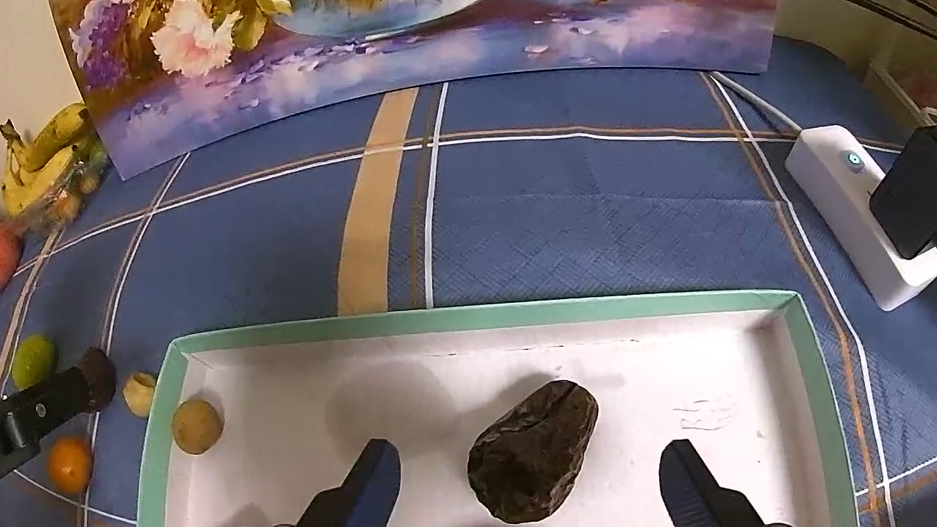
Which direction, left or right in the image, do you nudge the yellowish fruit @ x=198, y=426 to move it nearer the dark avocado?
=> Right
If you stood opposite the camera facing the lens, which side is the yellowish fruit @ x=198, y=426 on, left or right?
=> Right
